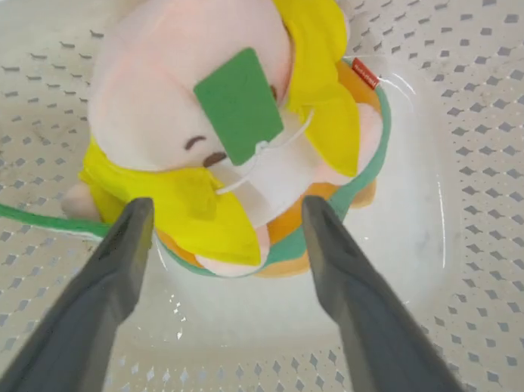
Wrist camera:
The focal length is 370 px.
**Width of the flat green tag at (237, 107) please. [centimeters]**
Just about 2.1 centimeters.

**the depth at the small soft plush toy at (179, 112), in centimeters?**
That's 10.9 centimeters.

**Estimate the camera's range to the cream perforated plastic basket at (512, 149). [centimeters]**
It's roughly 18.8 centimeters from the lens.

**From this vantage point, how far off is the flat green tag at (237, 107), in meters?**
Its depth is about 0.111 meters.

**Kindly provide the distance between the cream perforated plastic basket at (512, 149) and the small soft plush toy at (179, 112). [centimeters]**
Around 17.8 centimeters.

